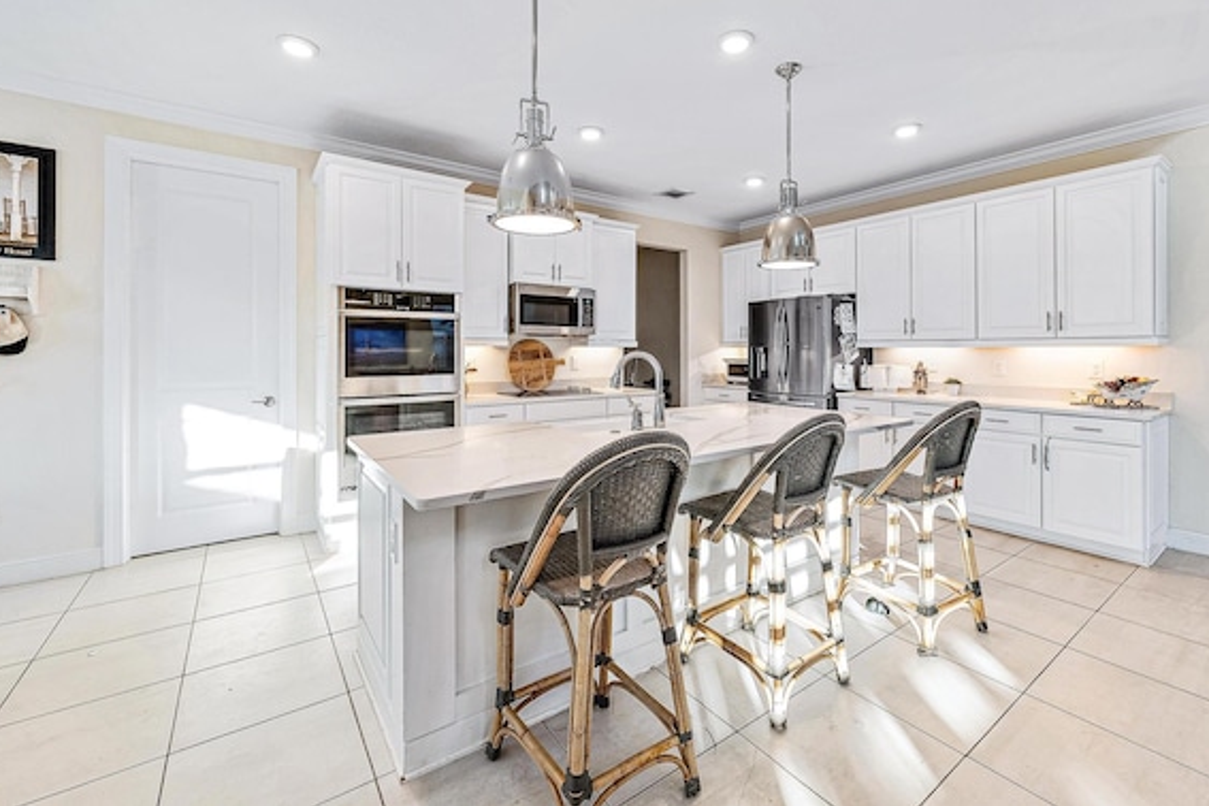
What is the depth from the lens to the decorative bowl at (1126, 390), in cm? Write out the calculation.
Opposite edges: (1094, 389), (1152, 389)
Actual size parallel to the image plane ~ 35.3 cm
Apparent size = 1152 - 1094 = 58 px
Focal length ~ 580 px
Depth = focal length * actual size / apparent size = 580 * 35.3 / 58 = 353.0 cm
